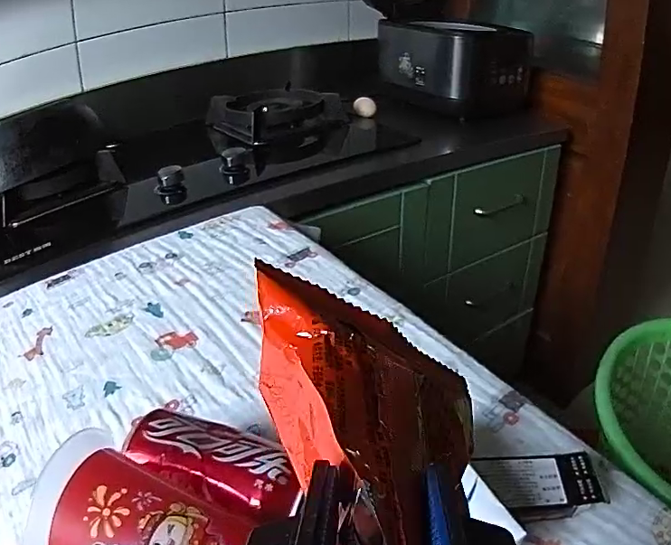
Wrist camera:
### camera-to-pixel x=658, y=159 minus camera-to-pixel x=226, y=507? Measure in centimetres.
90.5

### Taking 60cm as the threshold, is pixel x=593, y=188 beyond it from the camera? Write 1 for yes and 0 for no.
1

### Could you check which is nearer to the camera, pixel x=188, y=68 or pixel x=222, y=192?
pixel x=222, y=192

